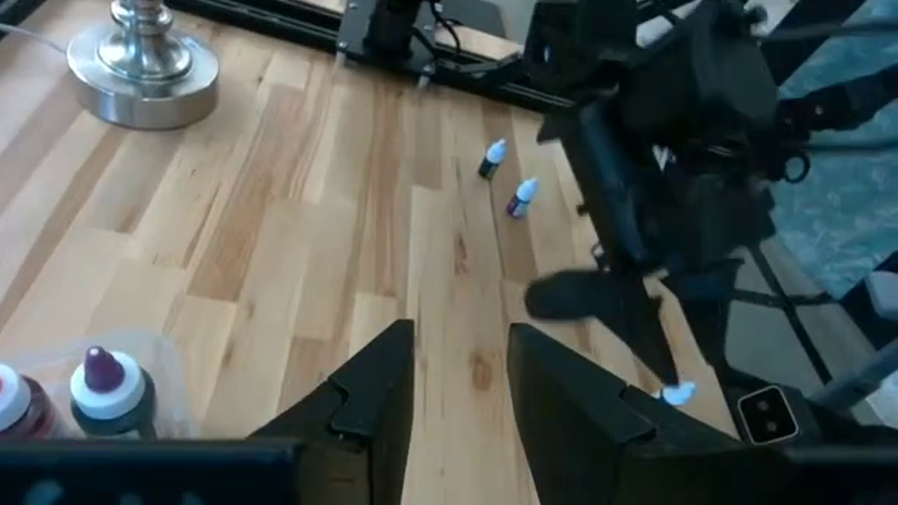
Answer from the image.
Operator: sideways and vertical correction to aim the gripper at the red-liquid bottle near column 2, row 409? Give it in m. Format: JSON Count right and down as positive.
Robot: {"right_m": -0.191, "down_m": 0.072}
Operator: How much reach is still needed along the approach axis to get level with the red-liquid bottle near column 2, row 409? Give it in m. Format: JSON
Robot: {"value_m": 0.072}
